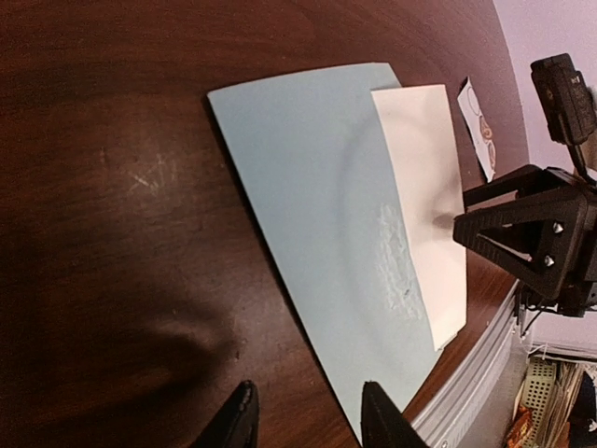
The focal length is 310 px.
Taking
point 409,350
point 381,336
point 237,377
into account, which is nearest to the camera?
point 237,377

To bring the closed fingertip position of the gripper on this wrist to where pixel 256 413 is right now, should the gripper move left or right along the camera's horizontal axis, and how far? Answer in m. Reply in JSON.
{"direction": "left", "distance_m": 0.018}

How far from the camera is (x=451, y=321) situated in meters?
0.235

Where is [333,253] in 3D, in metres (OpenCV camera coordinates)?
(0.012, 0.009, 0.142)

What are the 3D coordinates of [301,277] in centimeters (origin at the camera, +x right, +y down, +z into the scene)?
(-0.2, 1.8, 13.0)

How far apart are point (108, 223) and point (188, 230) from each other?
2.7 centimetres

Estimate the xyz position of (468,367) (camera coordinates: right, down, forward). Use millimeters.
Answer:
(175, 145, 288)

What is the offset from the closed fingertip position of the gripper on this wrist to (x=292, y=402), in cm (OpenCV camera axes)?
(-0.8, 2.4, 3.6)

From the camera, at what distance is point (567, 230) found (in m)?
0.132

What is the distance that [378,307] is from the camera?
165 millimetres

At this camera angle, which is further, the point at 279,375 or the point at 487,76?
the point at 487,76

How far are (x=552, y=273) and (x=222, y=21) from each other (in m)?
0.212

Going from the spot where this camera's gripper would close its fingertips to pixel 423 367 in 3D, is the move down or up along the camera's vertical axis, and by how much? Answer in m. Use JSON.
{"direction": "down", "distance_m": 0.046}

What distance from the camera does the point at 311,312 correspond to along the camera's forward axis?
0.437ft

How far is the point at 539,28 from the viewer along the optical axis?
1.623ft

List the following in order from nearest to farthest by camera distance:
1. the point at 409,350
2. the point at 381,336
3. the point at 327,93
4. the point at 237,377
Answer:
the point at 237,377 → the point at 327,93 → the point at 381,336 → the point at 409,350

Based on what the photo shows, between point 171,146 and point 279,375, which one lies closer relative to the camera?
point 171,146

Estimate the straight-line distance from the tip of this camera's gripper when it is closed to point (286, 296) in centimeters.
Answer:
4.4

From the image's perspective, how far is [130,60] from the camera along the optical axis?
0.268 feet

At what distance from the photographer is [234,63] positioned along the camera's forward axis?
108 millimetres

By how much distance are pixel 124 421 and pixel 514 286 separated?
21.03 inches

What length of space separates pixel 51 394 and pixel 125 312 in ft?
0.125

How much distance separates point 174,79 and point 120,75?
0.76 inches

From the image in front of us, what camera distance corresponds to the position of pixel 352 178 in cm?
15.0

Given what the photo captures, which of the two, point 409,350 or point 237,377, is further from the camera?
point 409,350

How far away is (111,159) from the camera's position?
8.1 cm

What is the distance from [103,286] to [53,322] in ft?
0.065
